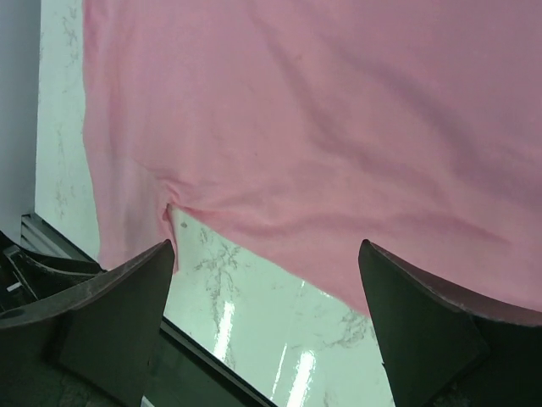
Operator: Which one is deeper in the image, the spot at (324, 286) or the spot at (524, 329)?
Robot: The spot at (324, 286)
Operator: Depth estimate for the spot at (369, 163), please. Report lengths in meters.
Robot: 0.270 meters
Operator: Which one is farther, camera-wise: the spot at (406, 115) or the spot at (184, 317)?
Robot: The spot at (184, 317)
Operator: What is the distance between the camera and the spot at (96, 371), in meters?
Robot: 0.083 meters
Operator: What distance is the spot at (229, 41) from the camera at, in meters?
Robot: 0.337 meters
Operator: Between the spot at (369, 163) and the spot at (324, 286), how far is it, in meters?
Robot: 0.119 meters
